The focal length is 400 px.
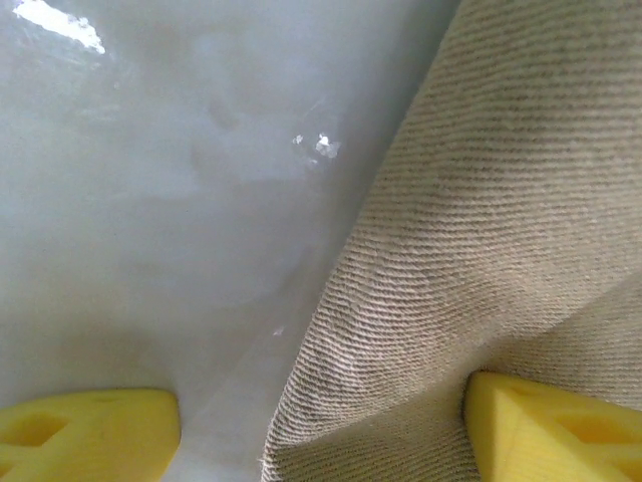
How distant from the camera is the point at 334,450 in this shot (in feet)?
0.268

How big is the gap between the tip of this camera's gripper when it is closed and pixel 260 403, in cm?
1.9

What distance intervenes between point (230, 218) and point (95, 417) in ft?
0.136

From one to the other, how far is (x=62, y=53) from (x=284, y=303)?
4.9cm

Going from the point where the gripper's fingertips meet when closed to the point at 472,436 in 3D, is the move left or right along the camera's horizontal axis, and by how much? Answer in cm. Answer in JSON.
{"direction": "right", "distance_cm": 3.6}

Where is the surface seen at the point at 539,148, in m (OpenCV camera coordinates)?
(0.033, -0.014, 0.057)

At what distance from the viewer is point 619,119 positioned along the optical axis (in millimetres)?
56

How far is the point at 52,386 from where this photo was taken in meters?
0.067

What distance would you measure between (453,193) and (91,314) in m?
0.061

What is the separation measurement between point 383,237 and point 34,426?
6.9 cm

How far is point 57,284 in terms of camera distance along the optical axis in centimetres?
6.0

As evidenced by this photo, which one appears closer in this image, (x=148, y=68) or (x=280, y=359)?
(x=148, y=68)

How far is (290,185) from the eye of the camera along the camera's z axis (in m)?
0.063

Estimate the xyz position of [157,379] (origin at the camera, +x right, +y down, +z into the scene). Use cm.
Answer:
(-2.8, 2.5, 7.1)

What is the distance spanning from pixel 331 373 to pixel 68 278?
47mm

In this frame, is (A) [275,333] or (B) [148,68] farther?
(A) [275,333]

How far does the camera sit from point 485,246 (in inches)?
2.52

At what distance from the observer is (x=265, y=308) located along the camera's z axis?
7.1 centimetres

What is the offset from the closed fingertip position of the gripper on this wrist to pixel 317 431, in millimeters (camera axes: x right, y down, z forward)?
(0, 4, -14)

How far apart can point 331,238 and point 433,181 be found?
0.064 ft

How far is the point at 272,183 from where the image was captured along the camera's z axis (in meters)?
0.063

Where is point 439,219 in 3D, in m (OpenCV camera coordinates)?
(0.020, -0.004, 0.062)

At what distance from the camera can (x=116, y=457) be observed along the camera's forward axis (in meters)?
0.070
